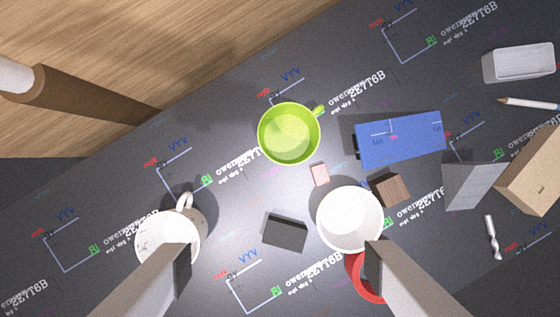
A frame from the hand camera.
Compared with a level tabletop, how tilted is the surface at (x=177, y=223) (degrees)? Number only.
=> 0
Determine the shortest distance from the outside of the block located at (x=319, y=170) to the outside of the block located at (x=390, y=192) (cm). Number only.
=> 7.0
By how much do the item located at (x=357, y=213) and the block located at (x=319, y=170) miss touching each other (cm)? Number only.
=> 1.3
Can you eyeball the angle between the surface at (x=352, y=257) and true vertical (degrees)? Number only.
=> 0
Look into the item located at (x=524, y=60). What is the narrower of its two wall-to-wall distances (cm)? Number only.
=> 5.0
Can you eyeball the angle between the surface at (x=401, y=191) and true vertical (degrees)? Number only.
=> 90
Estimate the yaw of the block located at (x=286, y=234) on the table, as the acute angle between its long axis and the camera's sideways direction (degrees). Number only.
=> 16
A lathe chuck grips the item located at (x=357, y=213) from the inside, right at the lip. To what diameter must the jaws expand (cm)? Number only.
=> 10.2
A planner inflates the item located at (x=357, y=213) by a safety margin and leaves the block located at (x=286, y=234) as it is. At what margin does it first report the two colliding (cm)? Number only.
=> 1.8
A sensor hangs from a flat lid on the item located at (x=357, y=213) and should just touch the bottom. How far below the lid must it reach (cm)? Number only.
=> 5.8
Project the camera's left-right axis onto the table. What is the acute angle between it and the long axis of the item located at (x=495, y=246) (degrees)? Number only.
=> 75
